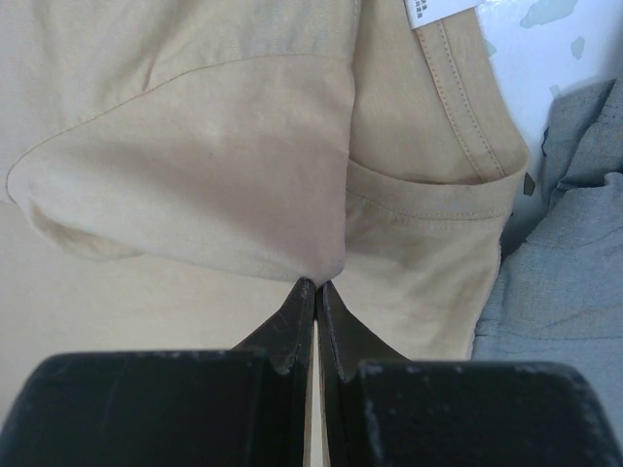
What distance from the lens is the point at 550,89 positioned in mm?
168

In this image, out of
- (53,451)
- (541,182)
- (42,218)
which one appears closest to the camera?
(53,451)

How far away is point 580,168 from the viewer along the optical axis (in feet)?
0.549

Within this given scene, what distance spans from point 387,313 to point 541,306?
0.287 ft

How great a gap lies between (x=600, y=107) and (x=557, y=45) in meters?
0.032

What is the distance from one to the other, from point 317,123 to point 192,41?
0.072m

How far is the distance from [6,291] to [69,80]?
190 millimetres

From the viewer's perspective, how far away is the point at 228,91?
187mm

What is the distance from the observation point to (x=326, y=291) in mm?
124

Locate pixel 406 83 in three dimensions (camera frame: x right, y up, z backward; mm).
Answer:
(41, 73, -178)

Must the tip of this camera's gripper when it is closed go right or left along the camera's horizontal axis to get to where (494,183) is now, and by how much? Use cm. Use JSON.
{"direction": "right", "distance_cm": 7.9}

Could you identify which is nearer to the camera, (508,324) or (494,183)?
(494,183)

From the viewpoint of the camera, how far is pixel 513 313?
0.188 m

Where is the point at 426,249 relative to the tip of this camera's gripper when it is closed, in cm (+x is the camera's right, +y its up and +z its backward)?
(5.9, 1.3, -5.4)

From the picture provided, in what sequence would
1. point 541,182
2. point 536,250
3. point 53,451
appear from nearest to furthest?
1. point 53,451
2. point 536,250
3. point 541,182

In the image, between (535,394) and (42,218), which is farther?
(42,218)

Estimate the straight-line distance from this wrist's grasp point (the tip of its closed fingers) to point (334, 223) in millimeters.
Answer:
32

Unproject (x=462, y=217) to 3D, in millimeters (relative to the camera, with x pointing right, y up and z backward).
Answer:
(68, 10, -180)

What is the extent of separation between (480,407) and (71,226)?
245 millimetres

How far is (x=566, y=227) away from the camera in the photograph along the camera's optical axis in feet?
0.515

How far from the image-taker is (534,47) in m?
0.162

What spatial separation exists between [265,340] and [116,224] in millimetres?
156

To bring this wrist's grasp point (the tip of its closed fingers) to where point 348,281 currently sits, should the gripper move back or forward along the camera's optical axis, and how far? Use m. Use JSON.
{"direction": "forward", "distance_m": 0.085}

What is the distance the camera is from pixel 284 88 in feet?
0.592

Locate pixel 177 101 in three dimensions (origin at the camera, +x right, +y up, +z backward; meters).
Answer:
(-0.072, 0.071, -0.195)

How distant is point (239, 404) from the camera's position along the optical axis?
31 millimetres

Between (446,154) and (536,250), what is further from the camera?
(446,154)
